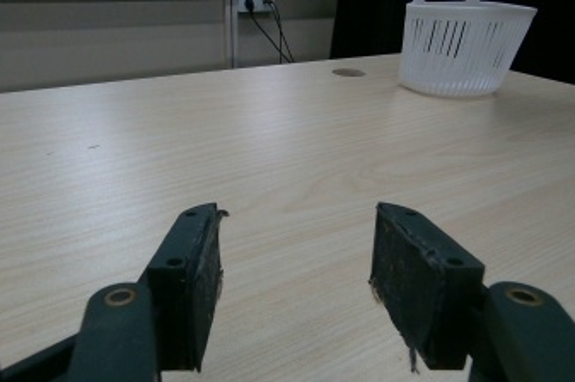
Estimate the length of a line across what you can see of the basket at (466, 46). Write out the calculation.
Actual span: about 12.6 cm
Opposite edges: (403, 44), (516, 53)
Span in pixels = sqrt((516 - 403)^2 + (53 - 44)^2) = 113 px
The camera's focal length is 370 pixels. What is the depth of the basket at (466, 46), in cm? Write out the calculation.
Depth = focal length * actual span / span in pixels = 370 * 12.6 / 113 = 41.3 cm
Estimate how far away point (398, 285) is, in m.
0.09
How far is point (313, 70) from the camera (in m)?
0.55
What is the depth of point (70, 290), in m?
0.17
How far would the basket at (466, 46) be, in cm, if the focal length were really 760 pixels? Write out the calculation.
Depth = focal length * actual span / span in pixels = 760 * 12.6 / 113 = 84.7 cm
